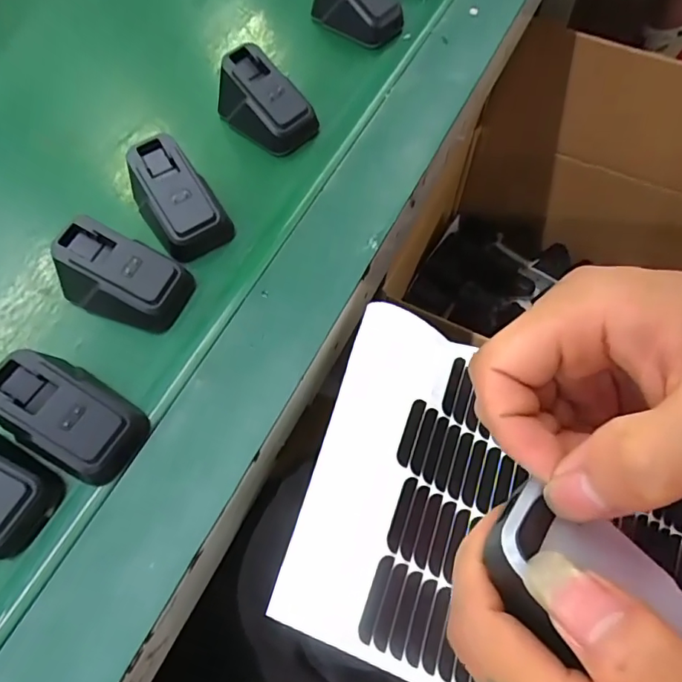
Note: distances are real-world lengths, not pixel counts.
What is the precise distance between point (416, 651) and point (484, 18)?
453mm

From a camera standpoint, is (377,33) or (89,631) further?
(377,33)

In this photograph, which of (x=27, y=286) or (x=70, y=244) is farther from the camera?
(x=27, y=286)

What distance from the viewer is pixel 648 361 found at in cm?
15.0

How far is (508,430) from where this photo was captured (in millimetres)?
161

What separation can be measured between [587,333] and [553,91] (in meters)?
0.667

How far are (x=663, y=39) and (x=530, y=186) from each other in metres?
0.753

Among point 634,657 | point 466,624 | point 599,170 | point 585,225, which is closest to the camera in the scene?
point 634,657

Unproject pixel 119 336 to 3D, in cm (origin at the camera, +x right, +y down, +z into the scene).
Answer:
(-12.5, -0.2, 28.8)

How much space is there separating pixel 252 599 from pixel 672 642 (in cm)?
20.6

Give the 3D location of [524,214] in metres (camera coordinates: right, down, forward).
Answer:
(0.321, -0.221, 0.892)

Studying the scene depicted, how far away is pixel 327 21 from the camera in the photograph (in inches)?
15.60

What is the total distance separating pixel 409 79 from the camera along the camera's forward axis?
35.8 cm

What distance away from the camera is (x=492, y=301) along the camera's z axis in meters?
0.881

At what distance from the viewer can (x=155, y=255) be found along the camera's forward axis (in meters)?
0.282

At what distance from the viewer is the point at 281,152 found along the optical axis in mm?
343

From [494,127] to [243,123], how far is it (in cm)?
53.8

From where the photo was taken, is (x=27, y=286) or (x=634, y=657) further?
(x=27, y=286)

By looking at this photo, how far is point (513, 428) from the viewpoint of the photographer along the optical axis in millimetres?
161

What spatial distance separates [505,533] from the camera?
14.8cm

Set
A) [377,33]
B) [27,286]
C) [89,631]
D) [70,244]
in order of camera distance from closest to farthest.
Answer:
[89,631] < [70,244] < [27,286] < [377,33]

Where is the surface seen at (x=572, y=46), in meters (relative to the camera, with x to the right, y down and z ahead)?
(0.286, -0.363, 0.630)

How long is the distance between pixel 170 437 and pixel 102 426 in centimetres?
3.2
